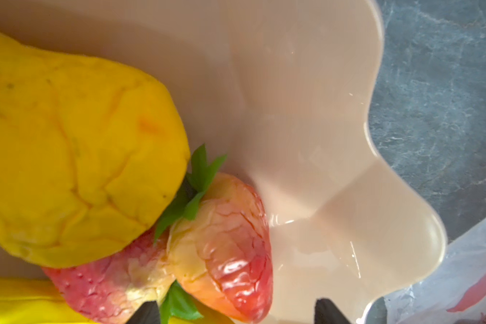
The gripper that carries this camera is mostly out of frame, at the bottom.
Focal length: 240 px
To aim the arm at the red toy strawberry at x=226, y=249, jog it 0.1 cm to the left and 2.3 cm up.
